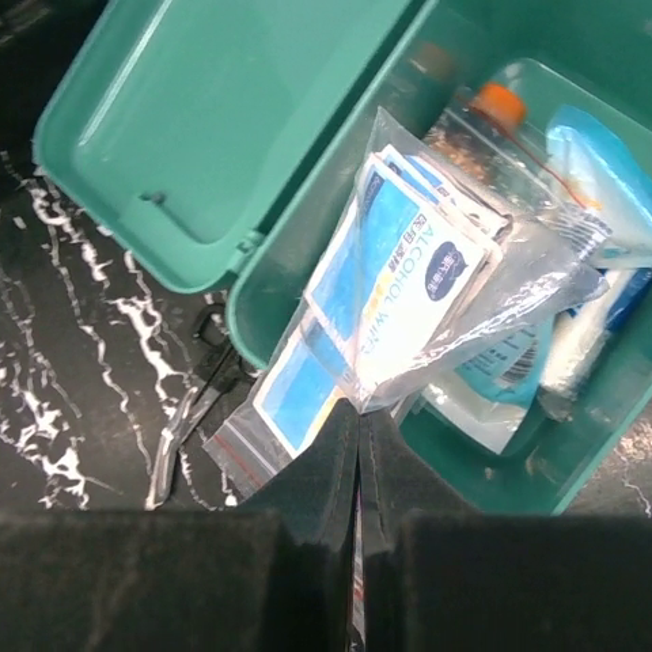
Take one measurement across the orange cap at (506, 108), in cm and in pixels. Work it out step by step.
Actual span ~ 2.8 cm
Endpoints: (480, 91), (524, 120)
Span in pixels = sqrt((524 - 480)**2 + (120 - 91)**2) = 53 px
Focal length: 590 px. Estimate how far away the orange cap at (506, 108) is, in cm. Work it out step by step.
Depth = focal length * actual span / span in pixels = 590 * 2.8 / 53 = 31.2 cm
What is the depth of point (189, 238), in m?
0.280
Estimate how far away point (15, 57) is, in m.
0.308
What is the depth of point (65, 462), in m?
0.406
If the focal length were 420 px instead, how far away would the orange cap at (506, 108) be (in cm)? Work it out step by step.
Depth = focal length * actual span / span in pixels = 420 * 2.8 / 53 = 22.2 cm
